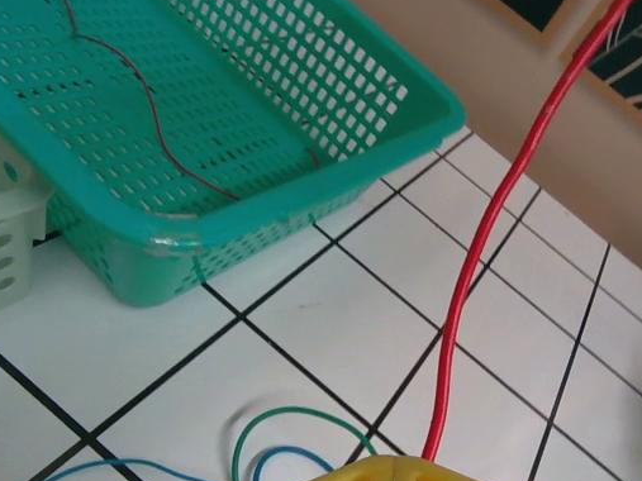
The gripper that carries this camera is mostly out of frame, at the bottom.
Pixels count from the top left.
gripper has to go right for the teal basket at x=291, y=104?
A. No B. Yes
A

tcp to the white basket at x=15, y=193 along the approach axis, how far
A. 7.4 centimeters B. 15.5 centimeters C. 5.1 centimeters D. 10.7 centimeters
D

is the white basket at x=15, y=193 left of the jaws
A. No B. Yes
B

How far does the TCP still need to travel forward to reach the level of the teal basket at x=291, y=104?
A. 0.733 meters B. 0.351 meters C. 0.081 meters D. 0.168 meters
B

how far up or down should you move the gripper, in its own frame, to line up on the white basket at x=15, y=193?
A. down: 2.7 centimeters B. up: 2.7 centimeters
B

